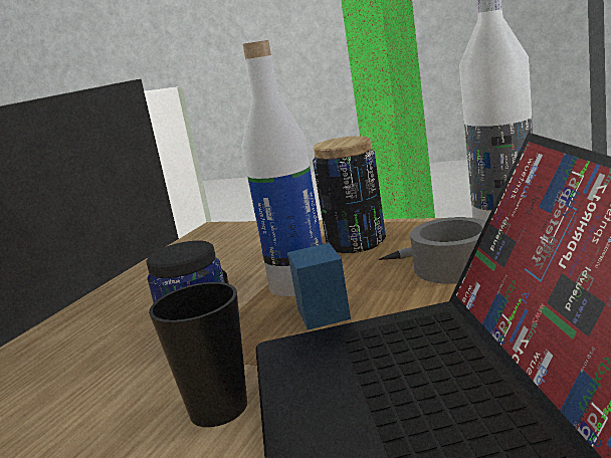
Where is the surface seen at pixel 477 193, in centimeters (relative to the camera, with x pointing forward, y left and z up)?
(79.9, -23.4, 4.8)

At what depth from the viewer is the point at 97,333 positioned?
0.730m

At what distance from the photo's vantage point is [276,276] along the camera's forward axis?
73.5 centimetres

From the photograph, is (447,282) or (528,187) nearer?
(528,187)

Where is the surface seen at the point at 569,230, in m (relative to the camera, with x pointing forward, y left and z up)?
(0.475, -0.214, -0.001)

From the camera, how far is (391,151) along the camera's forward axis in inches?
70.64

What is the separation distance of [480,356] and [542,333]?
68 millimetres

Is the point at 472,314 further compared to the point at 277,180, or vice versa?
the point at 277,180

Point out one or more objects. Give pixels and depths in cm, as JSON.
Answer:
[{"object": "laptop", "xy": [529, 354], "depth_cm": 47.5}, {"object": "bottle", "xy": [493, 103], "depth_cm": 73.9}, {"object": "jar", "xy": [349, 194], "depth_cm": 80.5}]

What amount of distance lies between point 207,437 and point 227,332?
0.290ft

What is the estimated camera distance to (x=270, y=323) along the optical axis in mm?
676

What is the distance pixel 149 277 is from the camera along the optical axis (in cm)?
63.9

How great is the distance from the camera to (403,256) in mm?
784

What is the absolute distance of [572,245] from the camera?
46.5 centimetres

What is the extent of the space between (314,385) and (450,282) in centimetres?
24.4

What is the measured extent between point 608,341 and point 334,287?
0.976 feet

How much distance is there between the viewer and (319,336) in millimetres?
603
